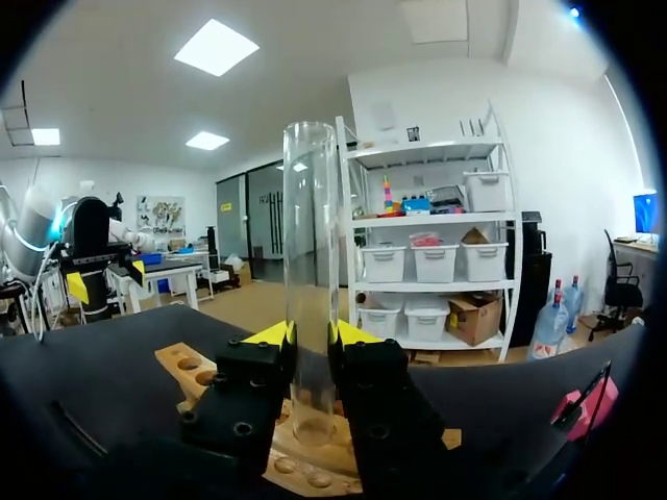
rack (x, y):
(189,369)
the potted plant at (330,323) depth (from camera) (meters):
Potted plant not visible
